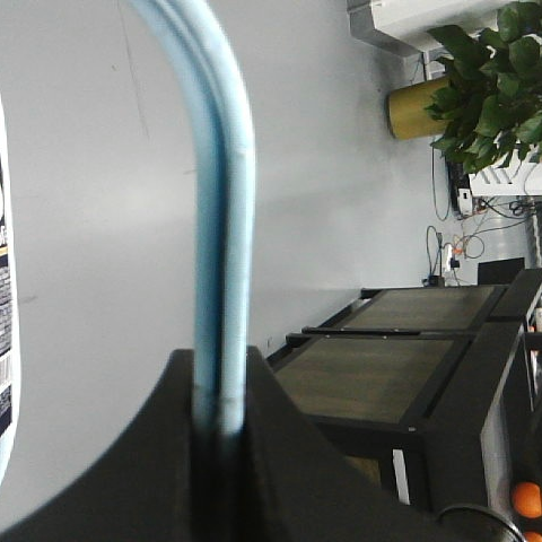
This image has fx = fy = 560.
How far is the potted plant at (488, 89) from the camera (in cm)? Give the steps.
Actual size: about 67.7 cm
Edges: (488, 28), (488, 165)
Size in the image = 165 - 28 = 137 px
Depth = focal length * actual size / size in the image = 560 * 67.7 / 137 = 276.7 cm
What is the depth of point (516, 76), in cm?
261.2
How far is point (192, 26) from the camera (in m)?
0.081
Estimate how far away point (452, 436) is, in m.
1.050
